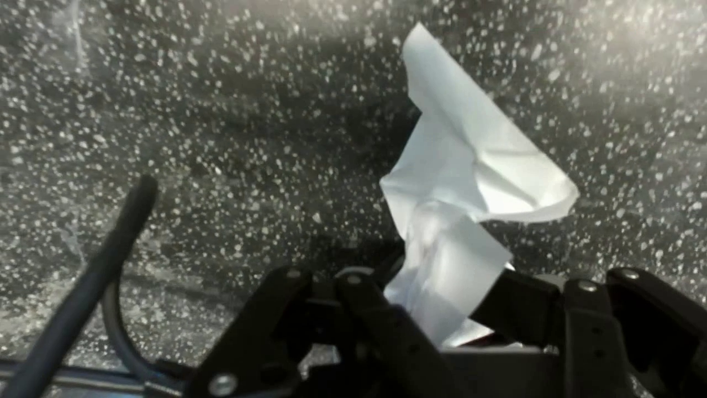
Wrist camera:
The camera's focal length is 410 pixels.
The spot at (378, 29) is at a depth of 5.4 inches.
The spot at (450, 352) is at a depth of 3.8 inches.
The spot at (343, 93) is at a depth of 5.7 inches.
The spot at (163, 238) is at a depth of 6.7 inches.
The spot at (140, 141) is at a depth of 6.1 inches.
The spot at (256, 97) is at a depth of 5.7 inches.
